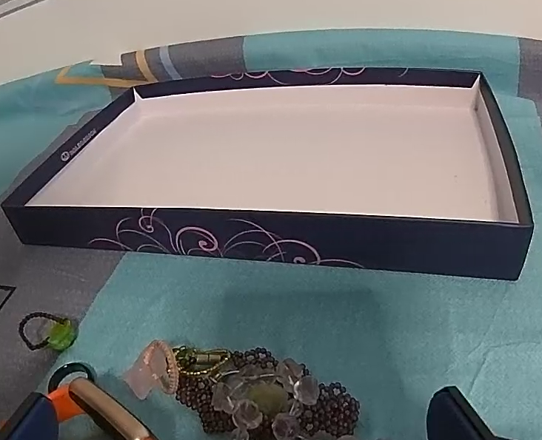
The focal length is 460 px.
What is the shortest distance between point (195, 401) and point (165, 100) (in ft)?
0.967

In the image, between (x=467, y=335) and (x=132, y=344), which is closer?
(x=467, y=335)

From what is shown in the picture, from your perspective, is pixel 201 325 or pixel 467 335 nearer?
pixel 467 335

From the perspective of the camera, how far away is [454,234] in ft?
0.583

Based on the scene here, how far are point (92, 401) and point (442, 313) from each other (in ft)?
0.464

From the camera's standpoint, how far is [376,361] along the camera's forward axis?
16.4 centimetres

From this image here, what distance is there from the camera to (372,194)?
0.250m

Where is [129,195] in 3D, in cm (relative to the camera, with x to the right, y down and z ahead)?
(-9.2, -1.7, 28.9)

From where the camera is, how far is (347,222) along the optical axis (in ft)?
0.622

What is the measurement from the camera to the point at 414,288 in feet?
0.625

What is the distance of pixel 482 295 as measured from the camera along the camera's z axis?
18.1cm

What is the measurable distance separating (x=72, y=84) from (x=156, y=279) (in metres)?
0.367

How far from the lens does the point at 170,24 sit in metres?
0.435

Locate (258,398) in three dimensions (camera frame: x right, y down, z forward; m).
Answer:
(-0.004, 0.061, 0.147)

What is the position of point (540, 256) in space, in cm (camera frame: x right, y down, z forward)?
(13.2, 1.5, 19.3)

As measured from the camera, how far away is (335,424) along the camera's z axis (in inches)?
5.44

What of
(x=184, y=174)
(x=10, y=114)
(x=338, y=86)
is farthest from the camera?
(x=10, y=114)

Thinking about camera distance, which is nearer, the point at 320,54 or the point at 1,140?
the point at 320,54

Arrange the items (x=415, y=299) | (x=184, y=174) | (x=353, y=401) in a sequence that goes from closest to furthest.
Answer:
(x=353, y=401)
(x=415, y=299)
(x=184, y=174)

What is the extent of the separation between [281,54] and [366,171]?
0.191 metres

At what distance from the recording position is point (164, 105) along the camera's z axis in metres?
0.387

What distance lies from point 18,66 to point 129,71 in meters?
0.193

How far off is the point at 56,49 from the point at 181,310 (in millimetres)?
439
